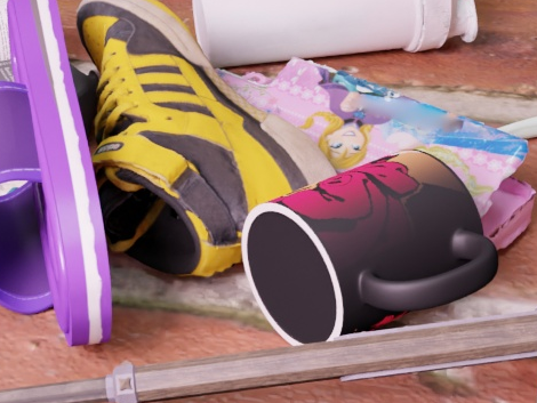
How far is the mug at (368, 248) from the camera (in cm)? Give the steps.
Endpoints: (252, 288), (476, 208)
True size ~ 12.4 cm
Size in the image = sqrt((476 - 252)**2 + (288 - 208)**2) = 238 px
Focal length ~ 1050 px
Depth = focal length * true size / size in the image = 1050 * 12.4 / 238 = 54.7 cm
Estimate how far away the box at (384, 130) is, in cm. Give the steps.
Endpoints: (219, 70), (530, 221)
True size ~ 22.2 cm
Size in the image = sqrt((530 - 219)**2 + (221 - 70)**2) = 346 px
Depth = focal length * true size / size in the image = 1050 * 22.2 / 346 = 67.4 cm
